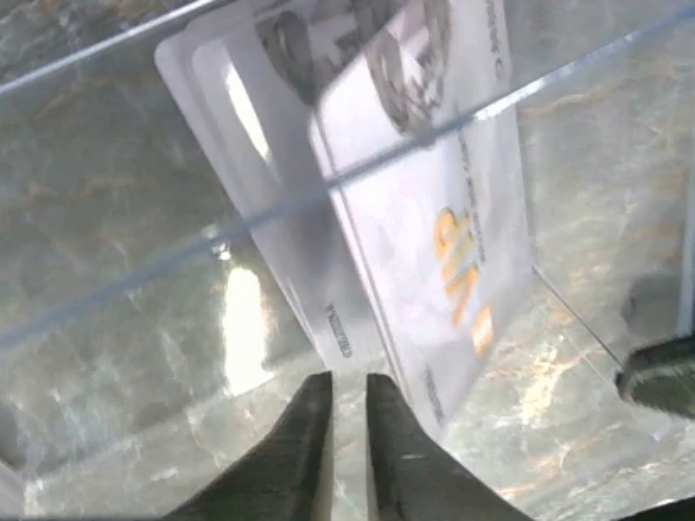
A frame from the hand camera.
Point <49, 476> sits 17.8 cm from the camera.
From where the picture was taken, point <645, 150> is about 18.6 cm away.
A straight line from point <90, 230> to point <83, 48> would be 3.6 cm long.
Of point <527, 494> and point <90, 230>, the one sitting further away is point <527, 494>.
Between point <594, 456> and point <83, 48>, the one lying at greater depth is point <594, 456>.
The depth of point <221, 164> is 14.3 cm.
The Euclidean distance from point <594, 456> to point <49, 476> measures 19.8 cm.
